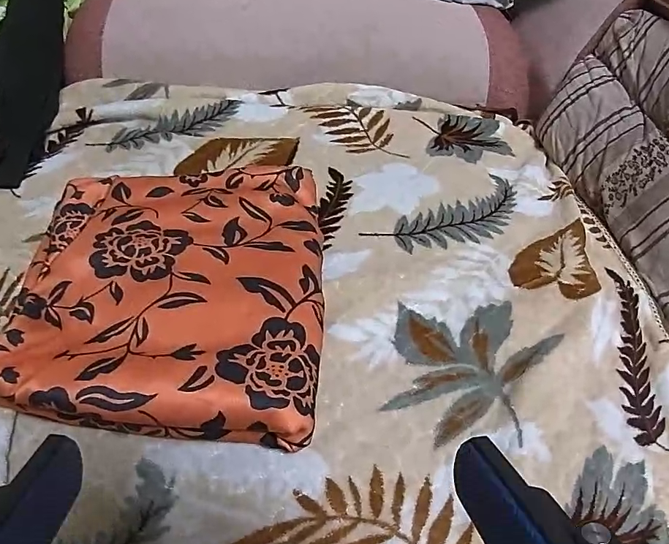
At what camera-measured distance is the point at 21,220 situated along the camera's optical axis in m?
0.413

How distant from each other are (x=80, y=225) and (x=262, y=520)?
10.79 inches

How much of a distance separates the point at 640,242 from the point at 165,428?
58.2 centimetres

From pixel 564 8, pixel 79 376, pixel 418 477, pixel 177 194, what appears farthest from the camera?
pixel 564 8

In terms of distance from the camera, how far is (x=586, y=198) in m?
0.584

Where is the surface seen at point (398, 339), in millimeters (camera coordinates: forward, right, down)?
(369, 53, 55)

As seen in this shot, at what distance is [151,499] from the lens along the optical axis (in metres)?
0.237

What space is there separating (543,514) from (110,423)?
25.8cm

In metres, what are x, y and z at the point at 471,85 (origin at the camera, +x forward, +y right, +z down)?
(0.676, 0.234, -0.305)

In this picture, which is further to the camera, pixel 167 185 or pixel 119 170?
pixel 119 170

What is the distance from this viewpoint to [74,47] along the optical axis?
1.936 feet

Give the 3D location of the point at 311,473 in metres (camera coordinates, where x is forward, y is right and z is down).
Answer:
(0.272, -0.012, 0.130)

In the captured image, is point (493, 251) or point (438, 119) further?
point (438, 119)

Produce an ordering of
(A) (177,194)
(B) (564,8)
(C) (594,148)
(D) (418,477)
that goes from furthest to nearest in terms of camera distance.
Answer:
(B) (564,8) > (C) (594,148) > (A) (177,194) > (D) (418,477)

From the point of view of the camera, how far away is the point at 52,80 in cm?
53.6

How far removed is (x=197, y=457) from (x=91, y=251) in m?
0.181

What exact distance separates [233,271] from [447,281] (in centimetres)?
20.5

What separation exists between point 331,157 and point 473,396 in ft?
1.151

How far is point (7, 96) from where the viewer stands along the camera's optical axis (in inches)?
18.66

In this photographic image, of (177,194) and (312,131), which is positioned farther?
(312,131)

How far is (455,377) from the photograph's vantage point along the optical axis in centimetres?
34.6

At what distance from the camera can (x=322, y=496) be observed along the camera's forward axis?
26.1 cm

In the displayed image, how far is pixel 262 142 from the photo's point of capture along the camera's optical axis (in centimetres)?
56.0
